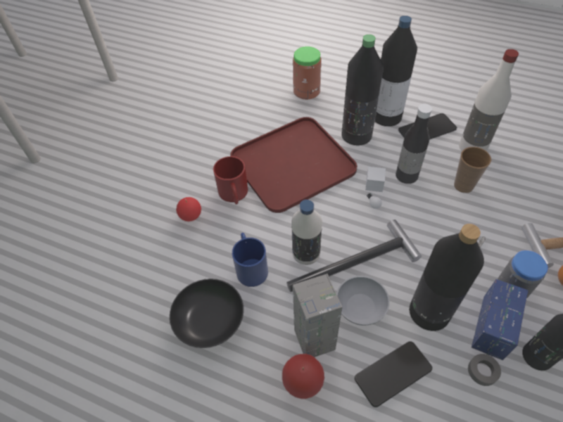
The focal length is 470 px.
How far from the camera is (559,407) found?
899 millimetres

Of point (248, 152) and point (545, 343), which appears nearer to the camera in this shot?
point (545, 343)

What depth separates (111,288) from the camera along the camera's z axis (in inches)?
42.63

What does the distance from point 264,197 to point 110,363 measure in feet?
1.725

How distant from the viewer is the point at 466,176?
115.7 cm

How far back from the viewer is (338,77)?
150.3 centimetres

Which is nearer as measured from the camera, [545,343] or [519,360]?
[545,343]

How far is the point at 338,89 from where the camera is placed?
1.469m

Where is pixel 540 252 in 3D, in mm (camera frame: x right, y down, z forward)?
(586, 93, 1073)

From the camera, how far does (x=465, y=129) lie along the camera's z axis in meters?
1.256

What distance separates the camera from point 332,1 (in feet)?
5.810

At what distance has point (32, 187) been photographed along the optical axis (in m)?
1.273

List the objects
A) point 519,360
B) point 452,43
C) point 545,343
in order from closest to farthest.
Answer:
1. point 545,343
2. point 519,360
3. point 452,43

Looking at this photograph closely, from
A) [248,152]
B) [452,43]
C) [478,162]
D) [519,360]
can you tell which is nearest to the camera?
[519,360]

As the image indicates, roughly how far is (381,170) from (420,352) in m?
0.462

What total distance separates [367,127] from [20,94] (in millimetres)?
1095

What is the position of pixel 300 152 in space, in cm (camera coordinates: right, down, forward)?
(5.2, -16.3, 131.2)

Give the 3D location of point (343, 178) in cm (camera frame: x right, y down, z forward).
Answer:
(16.1, -8.5, 123.5)

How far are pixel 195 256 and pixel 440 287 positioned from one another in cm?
56.2

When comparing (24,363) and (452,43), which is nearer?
(24,363)

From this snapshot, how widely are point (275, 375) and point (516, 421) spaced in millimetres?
462

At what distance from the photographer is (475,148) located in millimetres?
1161

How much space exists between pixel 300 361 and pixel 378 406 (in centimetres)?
17.5
